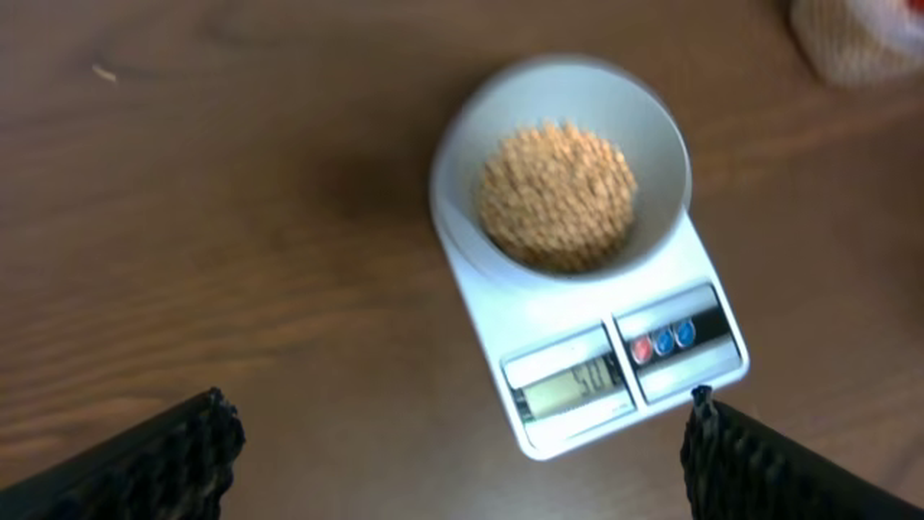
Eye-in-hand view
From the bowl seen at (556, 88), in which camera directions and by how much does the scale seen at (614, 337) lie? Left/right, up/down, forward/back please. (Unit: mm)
39 millimeters to the right, 141 millimeters down and 21 millimeters forward

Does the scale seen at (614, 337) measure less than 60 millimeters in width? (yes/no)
no

